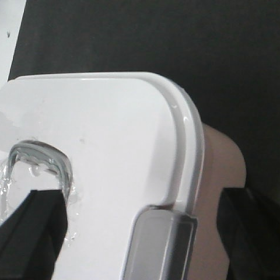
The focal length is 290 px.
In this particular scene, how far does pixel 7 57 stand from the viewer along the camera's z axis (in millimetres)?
781

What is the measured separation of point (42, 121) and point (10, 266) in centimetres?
22.6

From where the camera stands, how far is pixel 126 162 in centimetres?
19.4

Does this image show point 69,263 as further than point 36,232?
Yes

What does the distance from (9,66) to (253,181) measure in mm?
698

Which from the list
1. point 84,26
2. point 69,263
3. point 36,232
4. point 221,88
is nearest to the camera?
point 36,232

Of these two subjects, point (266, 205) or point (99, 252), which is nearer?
point (266, 205)

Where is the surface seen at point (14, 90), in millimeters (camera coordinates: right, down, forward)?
(-153, -60, 348)

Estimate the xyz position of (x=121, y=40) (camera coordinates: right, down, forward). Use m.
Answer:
(-0.030, -0.165, 0.471)

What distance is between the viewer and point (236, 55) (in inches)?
12.59

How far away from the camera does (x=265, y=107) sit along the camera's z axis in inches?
11.35

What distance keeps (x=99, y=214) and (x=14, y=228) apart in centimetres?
12.0

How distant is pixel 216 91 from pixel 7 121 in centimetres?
24.8

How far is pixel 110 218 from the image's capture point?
19.7 centimetres

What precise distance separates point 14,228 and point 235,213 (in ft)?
0.227

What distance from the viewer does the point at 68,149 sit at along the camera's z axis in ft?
0.805

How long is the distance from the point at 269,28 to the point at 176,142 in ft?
0.692

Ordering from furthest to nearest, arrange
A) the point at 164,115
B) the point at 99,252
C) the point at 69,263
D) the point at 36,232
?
the point at 69,263
the point at 99,252
the point at 164,115
the point at 36,232

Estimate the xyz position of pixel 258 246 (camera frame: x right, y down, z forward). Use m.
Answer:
(0.031, 0.028, 0.079)

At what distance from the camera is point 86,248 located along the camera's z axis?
0.209m

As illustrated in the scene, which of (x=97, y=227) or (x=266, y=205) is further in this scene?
(x=97, y=227)

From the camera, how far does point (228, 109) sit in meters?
0.315

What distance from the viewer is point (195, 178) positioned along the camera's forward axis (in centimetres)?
16.7
